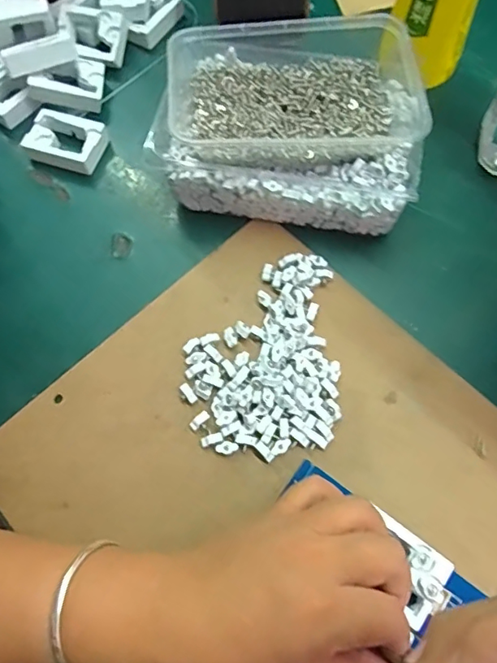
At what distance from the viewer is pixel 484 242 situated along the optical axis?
1.205ft

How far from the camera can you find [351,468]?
30.7 cm

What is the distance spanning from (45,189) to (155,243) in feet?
0.332

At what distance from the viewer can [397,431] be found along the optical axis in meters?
0.316

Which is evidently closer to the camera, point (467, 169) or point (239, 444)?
point (239, 444)

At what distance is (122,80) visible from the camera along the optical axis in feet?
1.454

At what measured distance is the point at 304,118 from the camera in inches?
14.04

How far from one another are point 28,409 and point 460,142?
38.0 cm

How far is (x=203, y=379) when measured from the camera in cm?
32.6

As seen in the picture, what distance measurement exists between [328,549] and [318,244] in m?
0.212

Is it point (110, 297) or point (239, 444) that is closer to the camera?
point (239, 444)

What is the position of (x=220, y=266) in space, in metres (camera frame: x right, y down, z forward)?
(-0.020, -0.047, 0.364)

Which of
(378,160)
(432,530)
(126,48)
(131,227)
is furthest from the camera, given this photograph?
(126,48)

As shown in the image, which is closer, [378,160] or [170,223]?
[378,160]

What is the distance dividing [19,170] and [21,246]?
0.070 meters

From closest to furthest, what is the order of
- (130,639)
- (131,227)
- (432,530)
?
1. (130,639)
2. (432,530)
3. (131,227)

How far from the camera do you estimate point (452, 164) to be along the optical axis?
0.391m

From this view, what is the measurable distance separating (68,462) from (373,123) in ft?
0.986

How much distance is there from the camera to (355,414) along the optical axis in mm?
319

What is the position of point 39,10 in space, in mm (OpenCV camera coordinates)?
(-176, -270, 422)

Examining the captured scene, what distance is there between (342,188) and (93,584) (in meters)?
0.275

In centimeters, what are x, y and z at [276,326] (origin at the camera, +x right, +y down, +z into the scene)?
(1.9, -0.4, 33.5)

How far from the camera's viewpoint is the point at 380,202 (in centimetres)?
33.5
